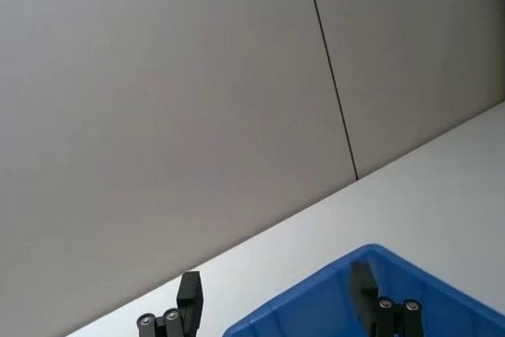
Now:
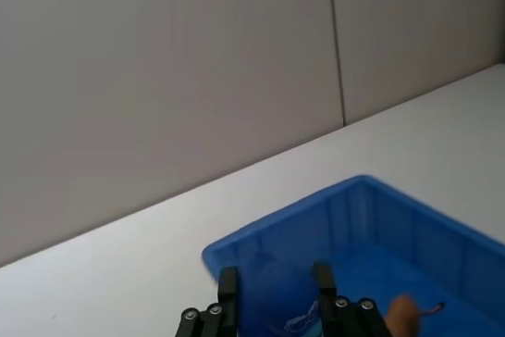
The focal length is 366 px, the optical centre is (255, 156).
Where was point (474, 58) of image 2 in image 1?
[479, 98]
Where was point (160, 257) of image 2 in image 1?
hidden
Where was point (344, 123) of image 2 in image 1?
[356, 177]
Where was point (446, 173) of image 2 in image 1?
[459, 226]
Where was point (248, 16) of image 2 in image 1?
[253, 91]
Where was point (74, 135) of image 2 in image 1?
[102, 219]
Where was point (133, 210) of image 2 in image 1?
[160, 282]
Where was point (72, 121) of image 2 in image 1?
[100, 206]
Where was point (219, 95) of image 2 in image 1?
[233, 166]
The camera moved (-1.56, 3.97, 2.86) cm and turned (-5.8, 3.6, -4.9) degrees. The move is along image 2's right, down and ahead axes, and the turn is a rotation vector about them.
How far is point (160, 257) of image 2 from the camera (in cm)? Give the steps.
Match in image 1: hidden, so can't triangulate
Estimated depth: about 39.4 cm
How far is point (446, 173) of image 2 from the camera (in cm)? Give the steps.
Match in image 1: (459, 226)
Lens distortion: small
Corrected for the turn = (459, 226) rotated by (5.8, -3.6, 4.9) degrees = (422, 202)
Shift in y = 202 - 173 = 29 px
Pixels from centre = 202 - 156 = 46 px
Depth = (focal length * move down - pixels from centre * move ahead) / shift = (366 * 3.97 - 46 * 2.86) / 29 = (1453.02 - 131.56) / 29 = 1321.46 / 29 = 45.6 cm
